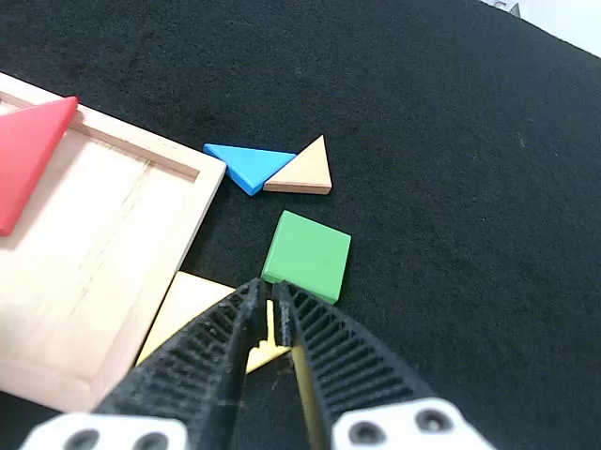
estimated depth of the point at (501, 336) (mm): 206
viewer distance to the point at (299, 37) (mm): 262
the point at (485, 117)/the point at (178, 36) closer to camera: point at (178, 36)
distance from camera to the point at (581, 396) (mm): 204
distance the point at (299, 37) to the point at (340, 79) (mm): 38
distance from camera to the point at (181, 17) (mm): 243
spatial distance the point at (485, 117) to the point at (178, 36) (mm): 193
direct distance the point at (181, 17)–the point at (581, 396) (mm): 286
